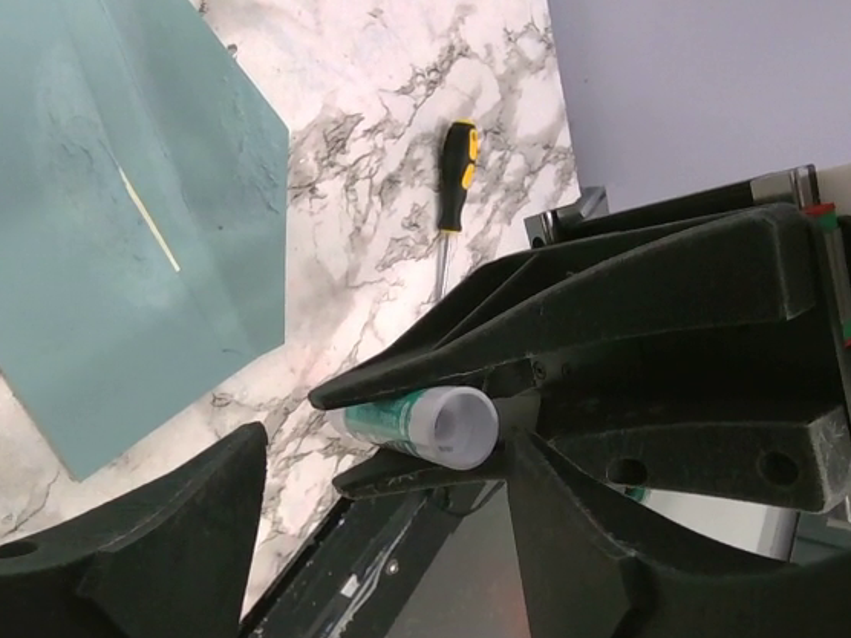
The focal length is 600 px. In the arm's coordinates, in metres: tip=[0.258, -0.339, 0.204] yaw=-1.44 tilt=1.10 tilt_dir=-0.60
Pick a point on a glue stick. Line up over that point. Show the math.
Glue stick: at (446, 427)
Spot straight below the gripper: (60, 368)
Offset right in the image ≈ 0.008 m
Offset up in the image ≈ 0.003 m
Image right, in the arm's axes = (cos(yaw), sin(yaw)) = (cos(-1.44), sin(-1.44)) = (0.130, -0.991)
Image up, in the arm's axes = (-sin(yaw), cos(yaw)) = (0.991, 0.130)
Move = offset right × image right + offset up × image up = 0.008 × (0.130, -0.991) + 0.003 × (0.991, 0.130) = (0.004, -0.008) m
New position = tip + move = (0.258, -0.339) + (0.004, -0.008) = (0.262, -0.347) m
Length of the move = √(0.004² + (-0.008)²) = 0.009 m
Lined up to begin with (within 0.02 m)? 0.009 < 0.02, so yes
